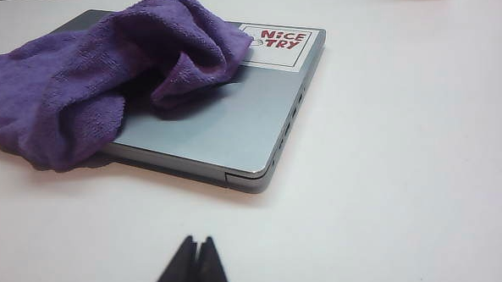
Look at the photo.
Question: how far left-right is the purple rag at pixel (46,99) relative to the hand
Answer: Left 5.1 in

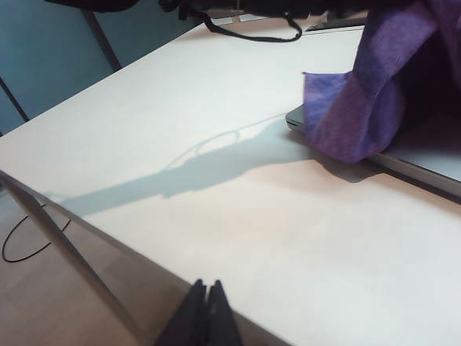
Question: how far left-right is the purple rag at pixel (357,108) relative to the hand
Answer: Right 3.9 in

